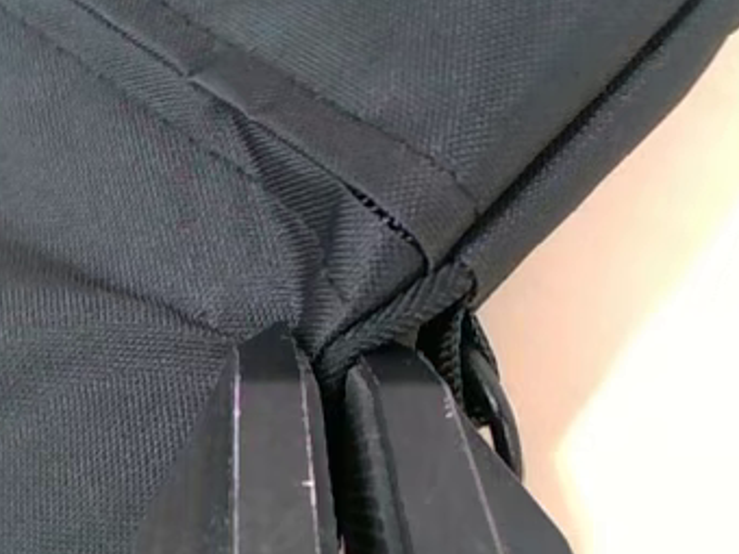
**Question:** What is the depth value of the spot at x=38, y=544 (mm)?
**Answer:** Roughly 104 mm from the viewpoint.

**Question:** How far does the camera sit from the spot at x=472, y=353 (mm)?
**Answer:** Somewhere near 103 mm.

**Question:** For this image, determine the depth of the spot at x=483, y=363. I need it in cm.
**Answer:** Roughly 10.4 cm.

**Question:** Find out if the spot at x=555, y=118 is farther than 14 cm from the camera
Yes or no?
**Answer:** no

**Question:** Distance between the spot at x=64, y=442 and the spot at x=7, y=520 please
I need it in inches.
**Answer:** Just about 0.5 in.

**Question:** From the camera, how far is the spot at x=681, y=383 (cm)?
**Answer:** The spot at x=681, y=383 sits about 13.8 cm away.

